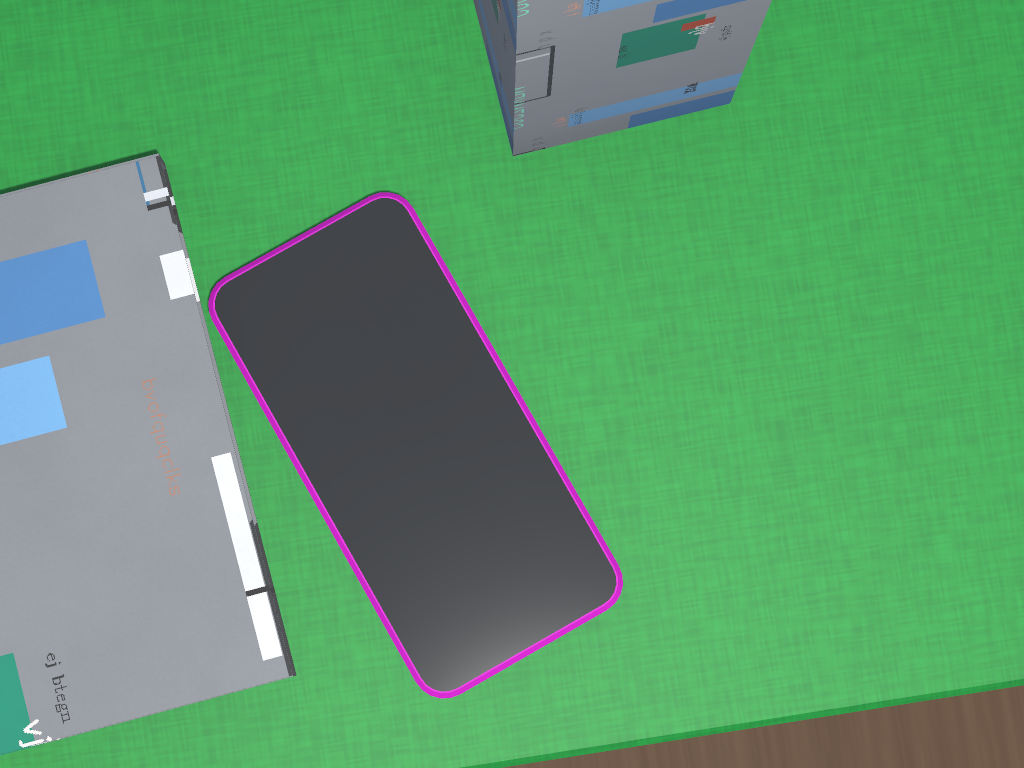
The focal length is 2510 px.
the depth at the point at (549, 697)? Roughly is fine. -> 743 millimeters.
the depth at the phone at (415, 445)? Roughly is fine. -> 744 millimeters.
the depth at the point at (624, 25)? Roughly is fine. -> 635 millimeters.
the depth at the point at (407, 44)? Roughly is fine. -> 766 millimeters.
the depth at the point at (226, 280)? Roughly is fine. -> 749 millimeters.
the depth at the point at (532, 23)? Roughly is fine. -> 610 millimeters.
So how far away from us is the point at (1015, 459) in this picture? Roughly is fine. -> 752 millimeters.
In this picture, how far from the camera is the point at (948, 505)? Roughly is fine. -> 751 millimeters.
